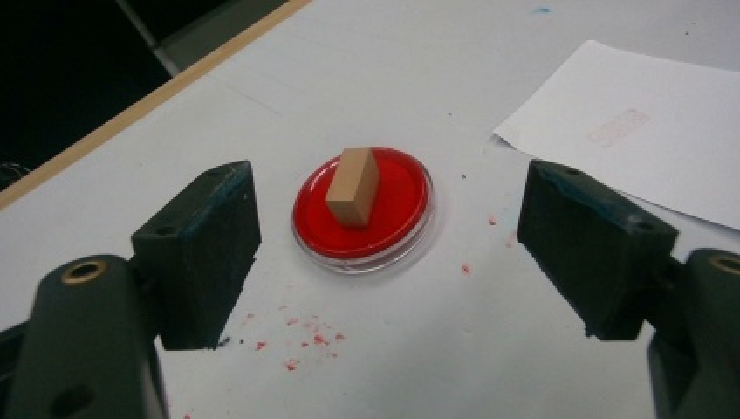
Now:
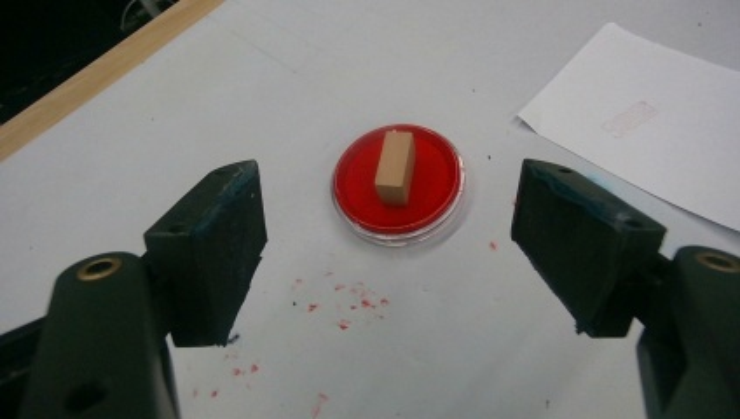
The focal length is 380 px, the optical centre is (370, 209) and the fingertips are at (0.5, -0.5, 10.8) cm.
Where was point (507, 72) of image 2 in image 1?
[483, 94]
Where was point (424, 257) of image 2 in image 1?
[388, 285]
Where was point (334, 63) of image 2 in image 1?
[312, 101]
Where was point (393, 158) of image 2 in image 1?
[348, 172]
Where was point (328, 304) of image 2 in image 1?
[278, 341]
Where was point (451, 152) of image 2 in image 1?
[417, 170]
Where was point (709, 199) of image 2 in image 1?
[711, 203]
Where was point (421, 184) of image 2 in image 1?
[384, 204]
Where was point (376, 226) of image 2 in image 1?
[333, 250]
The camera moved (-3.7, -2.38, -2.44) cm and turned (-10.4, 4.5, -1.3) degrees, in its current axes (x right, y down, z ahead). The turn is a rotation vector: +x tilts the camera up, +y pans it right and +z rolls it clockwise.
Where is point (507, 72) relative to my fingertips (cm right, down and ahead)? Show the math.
In image 1: (483, 94)
Lens distortion: small
Without the rotation = (483, 94) rotated by (10.4, -4.5, 1.3) degrees = (462, 19)
Disparity in y = 19 - 72 = -53 px
Pixels from centre = 19 - 209 = -190 px
Depth = (focal length * move down - pixels from centre * move ahead) / disparity = (380 * (-2.38) - (-190) * (-2.44)) / (-53) = (-904.4 - 463.6) / (-53) = -1368 / (-53) = 25.8 cm
Right of the camera = (x - centre x) * depth / focal length = (507 - 370) * 25.8 / 380 = 9.3 cm
Down from the camera = (y - centre y) * depth / focal length = (72 - 209) * 25.8 / 380 = -9.3 cm
Offset = (right, down, depth) - fingertips = (9.3, -9.3, 25.8) - (0.5, -0.5, 10.8) = (8.8, -8.8, 15.0) cm
Between the fingers? no
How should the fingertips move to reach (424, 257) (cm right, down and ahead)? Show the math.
In image 1: (388, 285)
Lens distortion: small
Without the rotation = (388, 285) rotated by (10.4, -4.5, 1.3) degrees = (357, 215)
Disparity in x = 357 - 424 = -67 px
Pixels from centre = 357 - 370 = -13 px
Depth = (focal length * move right - pixels from centre * move ahead) / disparity = (380 * (-3.7) - (-13) * (-2.44)) / (-67) = (-1406 - 31.72) / (-67) = -1437.72 / (-67) = 21.5 cm
Right of the camera = (x - centre x) * depth / focal length = (424 - 370) * 21.5 / 380 = 3.1 cm
Down from the camera = (y - centre y) * depth / focal length = (257 - 209) * 21.5 / 380 = 2.7 cm
Offset = (right, down, depth) - fingertips = (3.1, 2.7, 21.5) - (0.5, -0.5, 10.8) = (2.6, 3.2, 10.7) cm
Between the fingers? no
